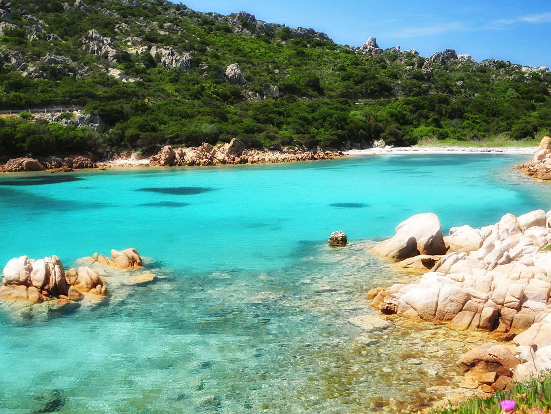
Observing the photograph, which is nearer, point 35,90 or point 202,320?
point 202,320

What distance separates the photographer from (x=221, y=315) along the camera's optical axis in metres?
9.80

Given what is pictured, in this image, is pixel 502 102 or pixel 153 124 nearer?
pixel 153 124

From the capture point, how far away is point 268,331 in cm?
894

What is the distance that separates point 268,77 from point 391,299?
199ft

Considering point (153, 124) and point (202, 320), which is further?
point (153, 124)

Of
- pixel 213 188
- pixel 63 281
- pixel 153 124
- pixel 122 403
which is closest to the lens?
pixel 122 403

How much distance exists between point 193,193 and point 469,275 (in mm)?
20473

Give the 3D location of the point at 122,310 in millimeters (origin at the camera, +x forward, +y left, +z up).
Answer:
(10080, 3203, -2156)

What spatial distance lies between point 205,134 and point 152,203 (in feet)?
75.5

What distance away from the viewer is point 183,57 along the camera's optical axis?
2556 inches

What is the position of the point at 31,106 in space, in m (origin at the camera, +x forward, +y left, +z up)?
(46.11, 23.19, 9.53)

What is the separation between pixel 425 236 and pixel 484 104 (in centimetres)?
5805

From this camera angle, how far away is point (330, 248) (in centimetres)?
1535

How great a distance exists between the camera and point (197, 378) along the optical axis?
7287 mm

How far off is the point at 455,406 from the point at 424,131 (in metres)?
57.5

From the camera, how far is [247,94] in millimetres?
62557

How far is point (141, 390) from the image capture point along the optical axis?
6965 millimetres

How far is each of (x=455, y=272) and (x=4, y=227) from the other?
1676 centimetres

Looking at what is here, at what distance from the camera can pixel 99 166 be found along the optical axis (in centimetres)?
4187

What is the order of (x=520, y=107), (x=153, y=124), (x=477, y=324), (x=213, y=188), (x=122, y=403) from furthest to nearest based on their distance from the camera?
(x=520, y=107), (x=153, y=124), (x=213, y=188), (x=477, y=324), (x=122, y=403)

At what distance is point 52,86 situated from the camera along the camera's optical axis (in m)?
50.4

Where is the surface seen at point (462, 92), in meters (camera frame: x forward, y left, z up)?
(74.92, -27.51, 16.80)
